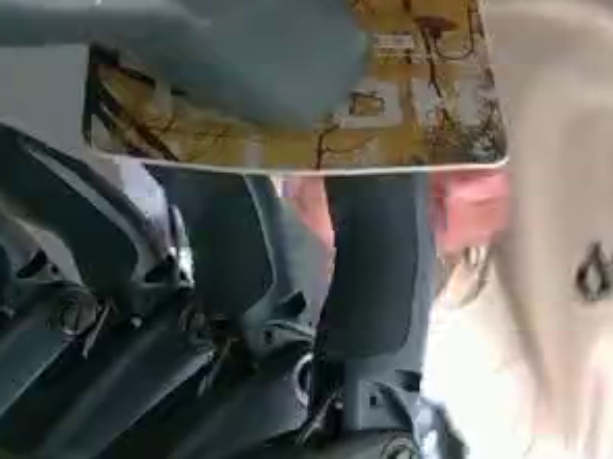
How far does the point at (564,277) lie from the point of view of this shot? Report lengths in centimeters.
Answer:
Approximately 75 centimeters
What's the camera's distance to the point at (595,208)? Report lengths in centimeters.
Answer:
Approximately 75 centimeters
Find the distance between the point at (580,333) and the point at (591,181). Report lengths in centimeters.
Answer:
Approximately 13 centimeters
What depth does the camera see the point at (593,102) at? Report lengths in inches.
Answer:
Approximately 30 inches
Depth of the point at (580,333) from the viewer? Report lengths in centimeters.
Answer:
Approximately 75 centimeters
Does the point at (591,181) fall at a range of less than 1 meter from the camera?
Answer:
Yes
